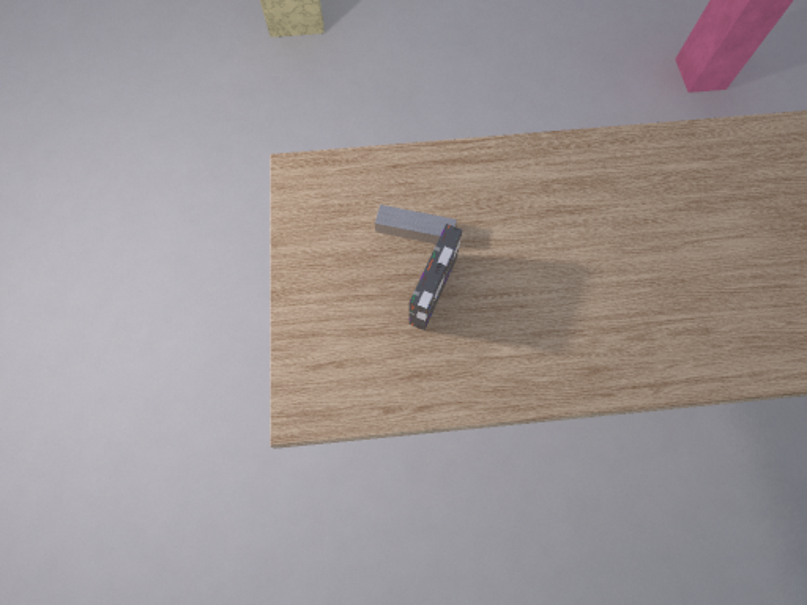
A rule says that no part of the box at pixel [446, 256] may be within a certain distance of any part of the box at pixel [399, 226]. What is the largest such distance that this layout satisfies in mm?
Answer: Approximately 14 millimetres.
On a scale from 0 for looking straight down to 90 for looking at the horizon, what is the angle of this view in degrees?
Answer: Approximately 22 degrees.
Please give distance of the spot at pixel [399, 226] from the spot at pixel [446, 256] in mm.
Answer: Approximately 127 millimetres.
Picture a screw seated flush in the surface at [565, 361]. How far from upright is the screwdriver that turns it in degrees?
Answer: Approximately 0 degrees.
